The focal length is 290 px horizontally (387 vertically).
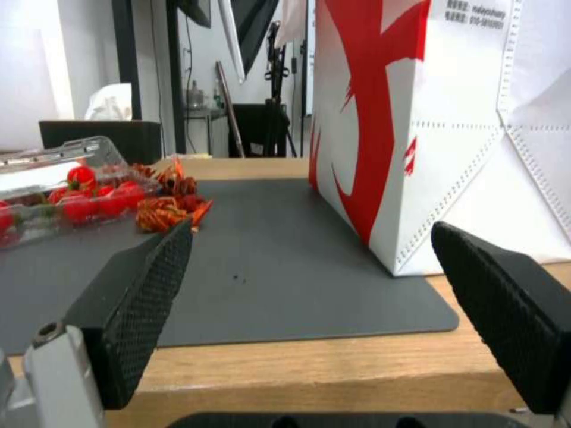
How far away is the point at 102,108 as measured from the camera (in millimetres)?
688

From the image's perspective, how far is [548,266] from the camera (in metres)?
0.259

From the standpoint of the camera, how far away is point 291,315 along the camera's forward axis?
204 millimetres

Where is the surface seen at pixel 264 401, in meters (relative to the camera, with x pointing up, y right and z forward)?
(-0.076, -0.011, 0.155)

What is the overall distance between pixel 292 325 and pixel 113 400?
0.133m

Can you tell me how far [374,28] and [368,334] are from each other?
19.3cm

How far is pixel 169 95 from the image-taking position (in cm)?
130.5

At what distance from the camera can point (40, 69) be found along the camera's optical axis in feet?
2.180

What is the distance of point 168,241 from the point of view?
10.1 cm

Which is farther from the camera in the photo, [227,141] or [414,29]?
[227,141]

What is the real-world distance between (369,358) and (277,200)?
289mm

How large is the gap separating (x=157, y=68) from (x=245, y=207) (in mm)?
953

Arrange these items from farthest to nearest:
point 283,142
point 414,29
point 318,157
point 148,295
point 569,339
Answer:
point 283,142 > point 318,157 > point 414,29 > point 148,295 > point 569,339

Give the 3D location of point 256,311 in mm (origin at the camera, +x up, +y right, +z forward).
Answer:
(-52, -21, 208)

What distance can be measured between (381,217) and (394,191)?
0.025 metres

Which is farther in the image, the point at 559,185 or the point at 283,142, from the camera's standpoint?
the point at 283,142

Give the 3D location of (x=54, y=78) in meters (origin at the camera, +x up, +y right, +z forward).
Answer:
(0.246, -0.554, 0.683)

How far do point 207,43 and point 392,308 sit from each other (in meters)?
2.789

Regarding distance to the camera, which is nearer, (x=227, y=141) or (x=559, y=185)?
(x=559, y=185)

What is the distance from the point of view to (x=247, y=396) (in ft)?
0.508

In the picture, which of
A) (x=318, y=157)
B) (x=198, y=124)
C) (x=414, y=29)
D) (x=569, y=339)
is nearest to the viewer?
(x=569, y=339)

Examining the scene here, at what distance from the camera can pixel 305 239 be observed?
31.3 centimetres

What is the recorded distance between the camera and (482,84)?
0.223 metres
